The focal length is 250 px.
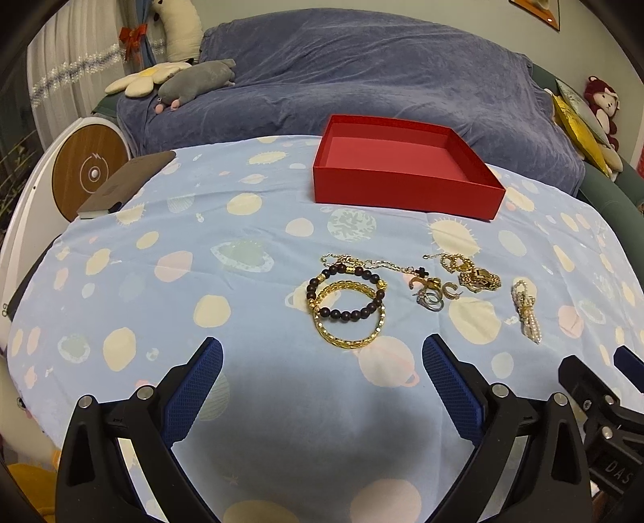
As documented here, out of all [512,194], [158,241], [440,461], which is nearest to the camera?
[440,461]

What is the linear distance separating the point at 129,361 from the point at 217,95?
111.2 cm

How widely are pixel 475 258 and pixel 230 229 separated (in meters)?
0.27

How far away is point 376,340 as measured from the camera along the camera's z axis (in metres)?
0.18

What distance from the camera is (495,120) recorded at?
698mm

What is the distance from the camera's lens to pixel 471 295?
20.6cm

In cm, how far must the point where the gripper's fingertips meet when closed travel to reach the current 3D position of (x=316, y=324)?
6.0

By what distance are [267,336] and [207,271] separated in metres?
0.10

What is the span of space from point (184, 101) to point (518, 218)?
1.25 metres

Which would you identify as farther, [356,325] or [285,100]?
[285,100]

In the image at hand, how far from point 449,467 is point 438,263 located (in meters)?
0.19

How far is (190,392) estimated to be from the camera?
7.5 centimetres

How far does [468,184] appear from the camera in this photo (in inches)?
9.50

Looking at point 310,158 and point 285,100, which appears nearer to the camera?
point 310,158

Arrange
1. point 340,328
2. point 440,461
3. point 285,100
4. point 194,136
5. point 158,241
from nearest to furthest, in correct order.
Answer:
point 440,461 → point 340,328 → point 158,241 → point 285,100 → point 194,136

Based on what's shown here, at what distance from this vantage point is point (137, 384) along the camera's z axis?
0.486 ft

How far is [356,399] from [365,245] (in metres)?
0.15

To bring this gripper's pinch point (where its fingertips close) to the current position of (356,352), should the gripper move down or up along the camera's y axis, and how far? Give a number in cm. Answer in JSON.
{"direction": "down", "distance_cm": 2.5}

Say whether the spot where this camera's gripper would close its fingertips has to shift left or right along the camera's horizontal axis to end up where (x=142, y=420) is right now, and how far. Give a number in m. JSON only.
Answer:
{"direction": "left", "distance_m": 0.053}

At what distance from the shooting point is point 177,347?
174 millimetres

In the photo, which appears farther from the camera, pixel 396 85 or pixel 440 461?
pixel 396 85

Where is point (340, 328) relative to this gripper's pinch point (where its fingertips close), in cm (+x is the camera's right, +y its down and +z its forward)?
(1.3, 1.0, 5.9)

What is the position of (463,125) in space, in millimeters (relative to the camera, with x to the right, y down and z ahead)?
(507, -527, 690)

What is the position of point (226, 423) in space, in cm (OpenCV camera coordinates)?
(-6.7, 10.5, 13.9)

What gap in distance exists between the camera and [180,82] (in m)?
0.75

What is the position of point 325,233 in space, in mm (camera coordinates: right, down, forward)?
(2, -38, 258)

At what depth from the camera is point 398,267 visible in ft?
0.75
